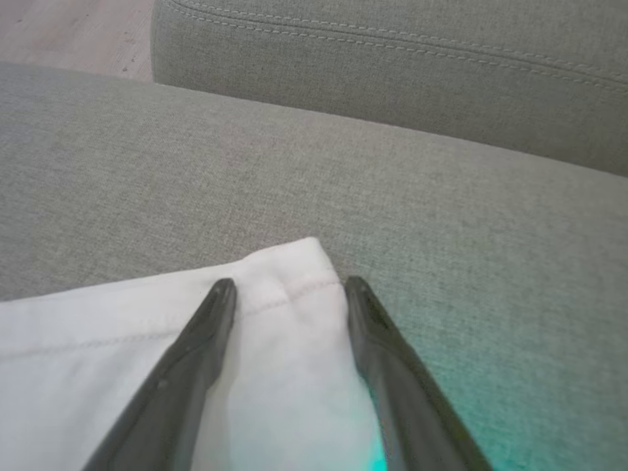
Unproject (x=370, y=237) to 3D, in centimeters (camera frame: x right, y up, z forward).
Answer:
(1.9, -0.1, 11.2)

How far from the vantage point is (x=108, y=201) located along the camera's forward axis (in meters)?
0.113

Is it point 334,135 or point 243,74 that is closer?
point 334,135

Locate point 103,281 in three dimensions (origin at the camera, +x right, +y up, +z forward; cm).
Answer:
(-6.3, -1.4, 9.1)

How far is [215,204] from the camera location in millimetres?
116

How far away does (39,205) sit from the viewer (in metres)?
0.110

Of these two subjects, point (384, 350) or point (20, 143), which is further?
point (20, 143)

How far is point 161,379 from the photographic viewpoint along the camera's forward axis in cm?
6.4

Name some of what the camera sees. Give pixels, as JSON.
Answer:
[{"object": "white sleeve", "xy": [62, 380]}]

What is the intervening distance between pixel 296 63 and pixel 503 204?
19.1 centimetres

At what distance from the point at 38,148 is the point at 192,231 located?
3.17 inches

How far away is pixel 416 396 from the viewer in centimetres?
6.6

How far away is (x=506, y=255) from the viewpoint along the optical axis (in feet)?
0.364

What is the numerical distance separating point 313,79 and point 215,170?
16.3cm

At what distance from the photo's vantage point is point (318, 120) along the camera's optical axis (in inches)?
5.71

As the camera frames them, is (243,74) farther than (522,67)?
Yes

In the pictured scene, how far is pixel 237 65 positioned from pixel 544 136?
0.751 feet

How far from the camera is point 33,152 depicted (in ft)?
0.403
